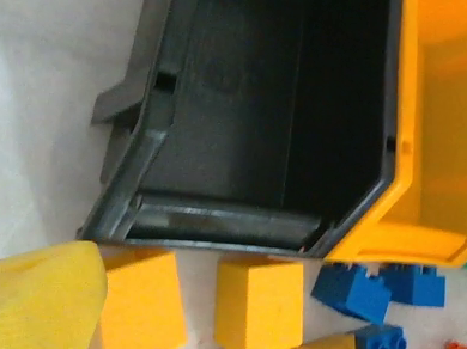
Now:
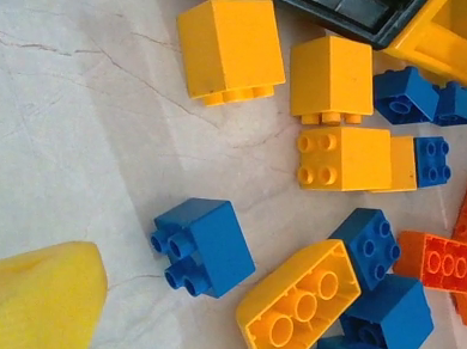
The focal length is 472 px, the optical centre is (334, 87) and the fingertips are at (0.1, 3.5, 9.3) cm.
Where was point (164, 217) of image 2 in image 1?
out of view
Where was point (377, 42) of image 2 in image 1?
[313, 255]
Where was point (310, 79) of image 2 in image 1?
[231, 312]
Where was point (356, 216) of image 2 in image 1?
out of view
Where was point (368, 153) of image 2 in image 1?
out of view
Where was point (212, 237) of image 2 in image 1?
out of view
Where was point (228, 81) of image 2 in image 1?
out of view
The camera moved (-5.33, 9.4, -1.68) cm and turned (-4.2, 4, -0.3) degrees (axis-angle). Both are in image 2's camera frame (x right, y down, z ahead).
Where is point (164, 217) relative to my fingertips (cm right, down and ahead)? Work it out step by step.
Same point in image 1: out of view, so can't triangulate
Estimated depth ≈ 18.9 cm
Right of the camera = (x - centre x) × depth / focal length = (164 - 334) × 18.9 / 472 = -6.8 cm
Down from the camera = (y - centre y) × depth / focal length = (217 - 87) × 18.9 / 472 = 5.2 cm
Offset = (right, down, depth) - fingertips = (-6.8, 5.2, 18.9) - (0.1, 3.5, 9.3) = (-6.9, 1.7, 9.6) cm
Would closing now pinch that exact spot? no
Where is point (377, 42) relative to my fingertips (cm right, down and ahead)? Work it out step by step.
Same point in image 1: (313, 255)
Lens distortion: small
Corrected for the turn = (313, 255) rotated by (4.2, -4, 0.3) degrees = (280, 218)
Parallax in y = 218 - 42 = 176 px
Pixels from centre = 218 - 87 = 131 px
Depth = (focal length × move down - pixels from centre × move ahead) / parallax = (472 × 9.4 - 131 × (-1.68)) / 176 = (4436.8 - (-220.08)) / 176 = 4656.88 / 176 = 26.5 cm
Right of the camera = (x - centre x) × depth / focal length = (377 - 334) × 26.5 / 472 = 2.4 cm
Down from the camera = (y - centre y) × depth / focal length = (42 - 87) × 26.5 / 472 = -2.5 cm
Offset = (right, down, depth) - fingertips = (2.4, -2.5, 26.5) - (0.1, 3.5, 9.3) = (2.3, -6.0, 17.2) cm
Would closing now pinch that exact spot? no
